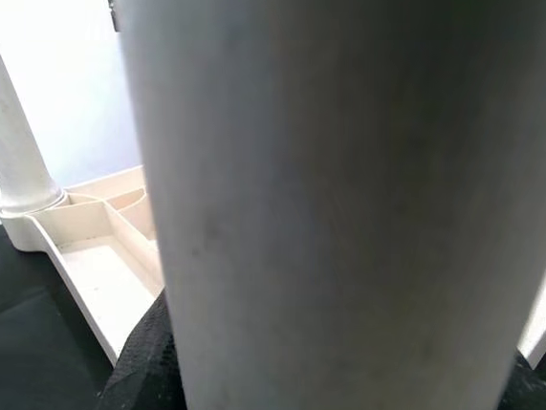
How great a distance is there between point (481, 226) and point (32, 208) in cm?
43.0

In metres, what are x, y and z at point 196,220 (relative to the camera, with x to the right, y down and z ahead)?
(-0.010, 0.002, 0.050)

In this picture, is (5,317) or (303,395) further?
(5,317)

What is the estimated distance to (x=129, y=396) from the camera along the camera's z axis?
5.8cm

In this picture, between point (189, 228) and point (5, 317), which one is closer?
point (189, 228)

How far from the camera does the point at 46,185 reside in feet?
1.291

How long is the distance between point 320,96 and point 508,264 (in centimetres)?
3.2

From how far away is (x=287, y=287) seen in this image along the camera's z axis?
0.163 ft

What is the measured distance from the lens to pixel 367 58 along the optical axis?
0.039 metres

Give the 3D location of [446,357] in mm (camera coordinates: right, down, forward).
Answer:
(24, 21, 53)

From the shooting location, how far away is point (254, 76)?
4.1cm

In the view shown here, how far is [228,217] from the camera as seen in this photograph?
0.157 feet

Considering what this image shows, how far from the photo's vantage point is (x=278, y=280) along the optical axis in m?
0.049

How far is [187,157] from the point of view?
0.155 feet

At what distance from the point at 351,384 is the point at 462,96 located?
40 millimetres

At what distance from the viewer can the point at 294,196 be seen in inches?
1.77

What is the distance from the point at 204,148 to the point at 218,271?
0.65 inches

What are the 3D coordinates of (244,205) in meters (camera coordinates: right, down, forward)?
(-0.003, 0.000, 0.047)

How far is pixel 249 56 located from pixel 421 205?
0.082 ft
